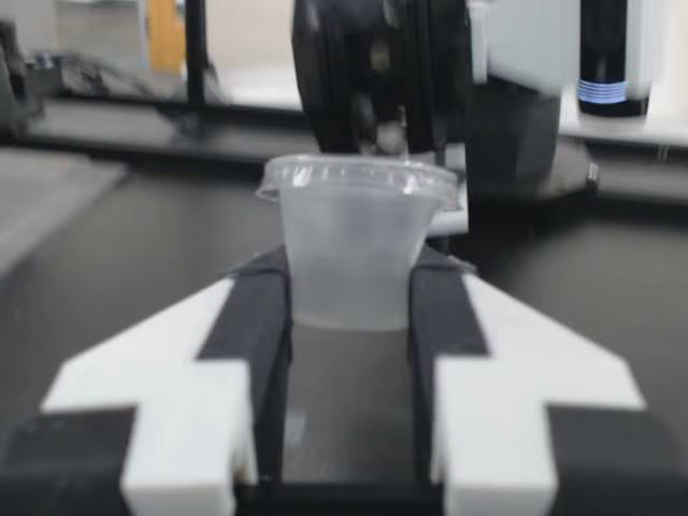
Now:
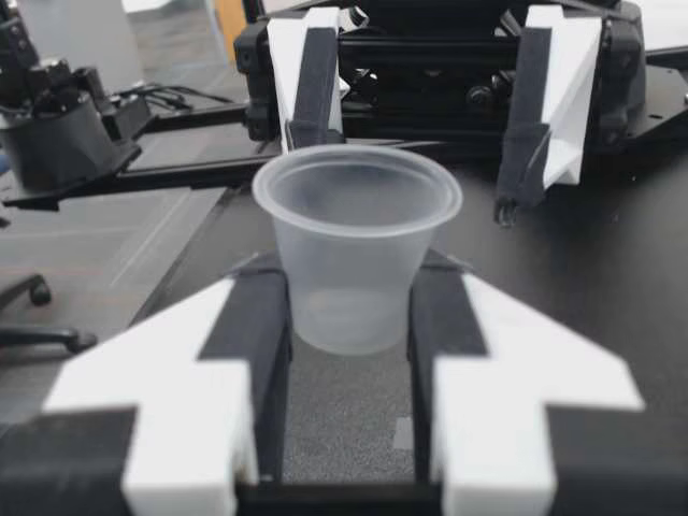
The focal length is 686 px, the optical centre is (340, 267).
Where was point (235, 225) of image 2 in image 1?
[135, 208]
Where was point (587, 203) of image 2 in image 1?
[490, 251]
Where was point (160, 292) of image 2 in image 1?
[40, 260]
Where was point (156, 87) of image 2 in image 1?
[75, 59]
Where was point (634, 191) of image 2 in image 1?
[534, 248]
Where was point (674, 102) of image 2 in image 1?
[580, 175]
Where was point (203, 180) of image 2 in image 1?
[108, 159]
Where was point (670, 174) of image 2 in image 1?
[567, 239]
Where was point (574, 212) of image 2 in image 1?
[477, 256]
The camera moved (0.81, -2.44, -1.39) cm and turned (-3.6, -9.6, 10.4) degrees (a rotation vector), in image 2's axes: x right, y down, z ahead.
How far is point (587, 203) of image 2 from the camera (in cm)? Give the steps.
In image 1: (490, 251)
Lens distortion: small
Corrected for the turn = (490, 251) rotated by (3.6, 9.6, -10.4) degrees = (607, 167)
Parallax in y = 167 − 203 = -36 px
Pixels from centre = 167 − 267 = -100 px
Depth = (focal length × move down − pixels from centre × move ahead) / parallax = (686 × (-2.44) − (-100) × (-1.39)) / (-36) = (-1673.84 − 139) / (-36) = -1812.84 / (-36) = 50.4 cm
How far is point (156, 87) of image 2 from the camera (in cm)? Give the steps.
In image 1: (75, 59)
Lens distortion: small
Corrected for the turn = (75, 59) rotated by (3.6, 9.6, -10.4) degrees = (161, 63)
Parallax in y = 63 − 87 = -24 px
Pixels from centre = 63 − 267 = -204 px
Depth = (focal length × move down − pixels from centre × move ahead) / parallax = (686 × (-2.44) − (-204) × (-1.39)) / (-24) = (-1673.84 − 283.56) / (-24) = -1957.4 / (-24) = 81.6 cm
